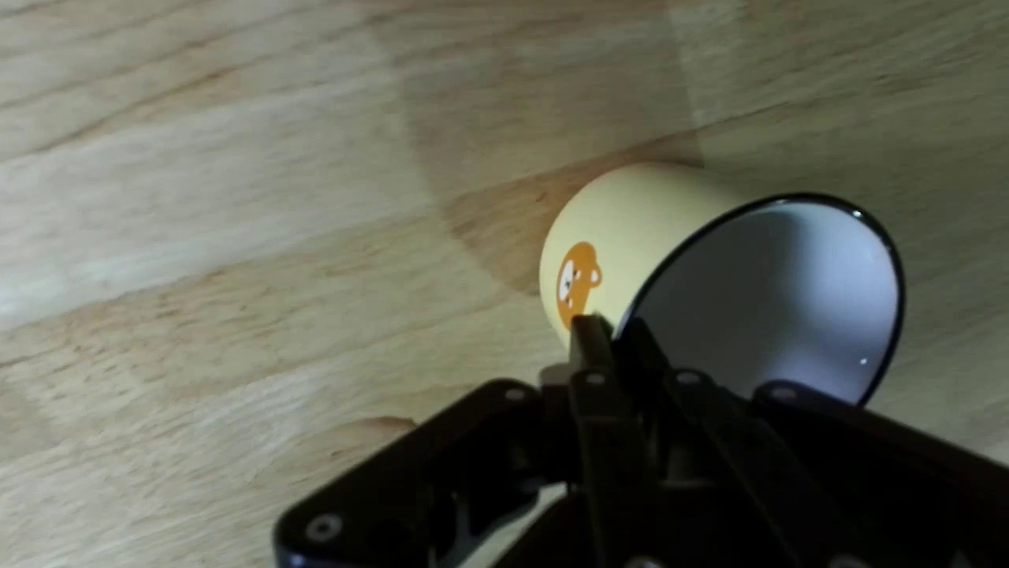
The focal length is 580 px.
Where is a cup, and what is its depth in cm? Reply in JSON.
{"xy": [758, 282], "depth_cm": 21.4}
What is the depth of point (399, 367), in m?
0.247
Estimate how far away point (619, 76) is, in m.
0.209
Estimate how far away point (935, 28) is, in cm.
23.4
